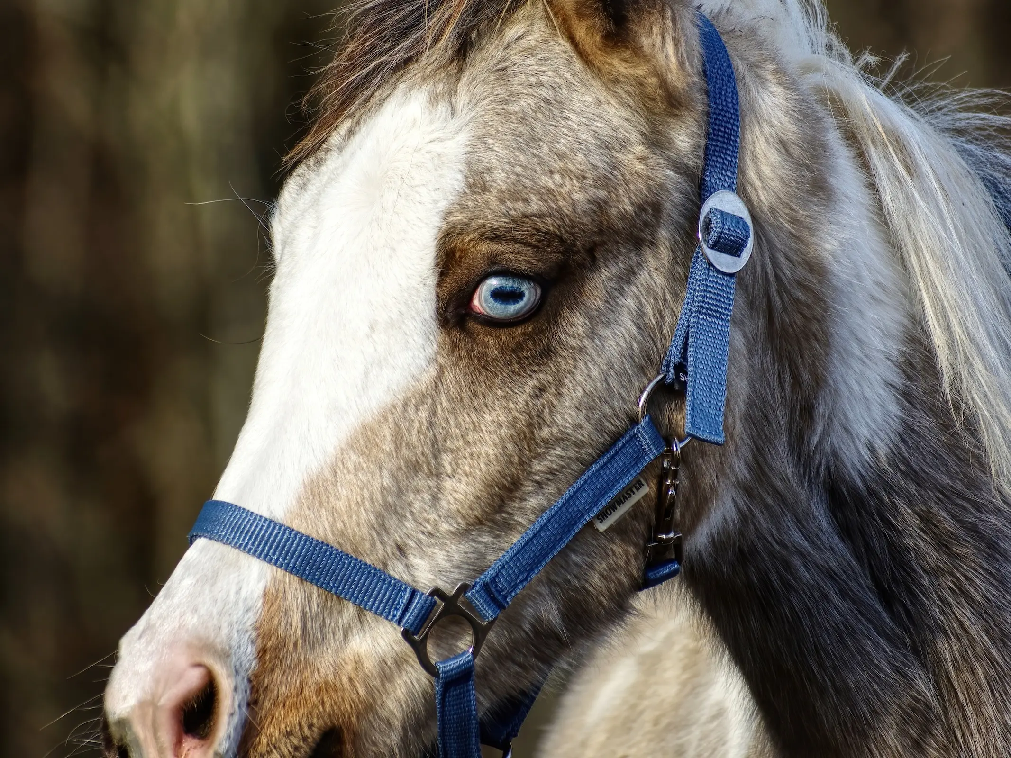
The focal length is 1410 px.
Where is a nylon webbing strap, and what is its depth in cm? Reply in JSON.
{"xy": [705, 277], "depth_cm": 78.6}
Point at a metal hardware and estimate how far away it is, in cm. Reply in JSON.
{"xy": [666, 510], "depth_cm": 78.7}
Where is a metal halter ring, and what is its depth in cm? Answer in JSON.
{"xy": [441, 614], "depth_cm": 75.0}
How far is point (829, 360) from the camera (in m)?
0.82
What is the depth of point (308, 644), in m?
0.74
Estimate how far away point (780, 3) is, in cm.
91.2
